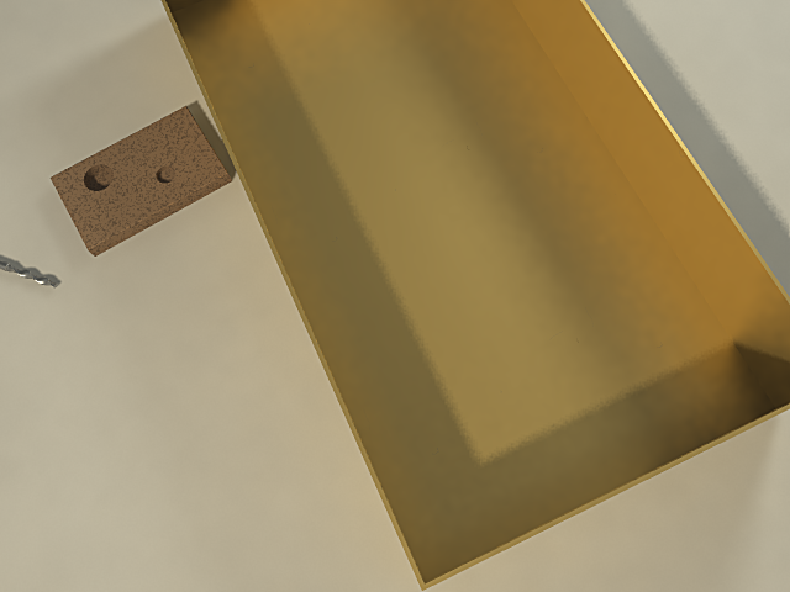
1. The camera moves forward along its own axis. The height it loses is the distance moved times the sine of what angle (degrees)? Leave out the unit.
70
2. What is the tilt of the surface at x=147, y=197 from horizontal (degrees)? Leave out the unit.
0
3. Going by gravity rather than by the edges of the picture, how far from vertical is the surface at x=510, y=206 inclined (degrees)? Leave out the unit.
90
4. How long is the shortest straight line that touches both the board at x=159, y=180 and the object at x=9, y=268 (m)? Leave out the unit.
0.02
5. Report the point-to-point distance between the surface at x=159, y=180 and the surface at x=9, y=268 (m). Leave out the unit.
0.09
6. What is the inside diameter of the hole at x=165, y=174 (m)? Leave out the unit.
0.01
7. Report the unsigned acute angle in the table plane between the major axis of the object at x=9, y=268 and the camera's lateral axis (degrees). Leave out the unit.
21
